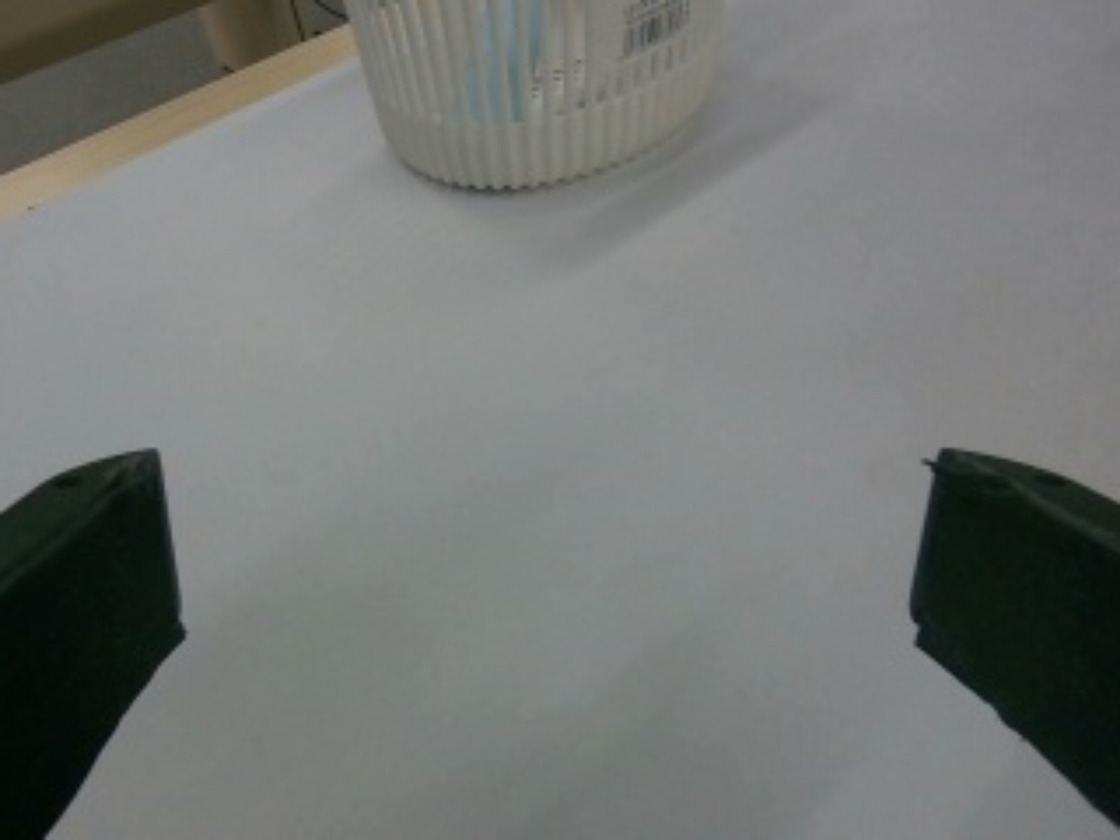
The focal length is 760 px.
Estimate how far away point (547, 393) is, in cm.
23.5
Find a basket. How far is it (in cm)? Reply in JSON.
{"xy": [537, 89], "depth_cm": 27.0}
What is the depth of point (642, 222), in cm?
28.5
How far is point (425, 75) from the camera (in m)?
0.278
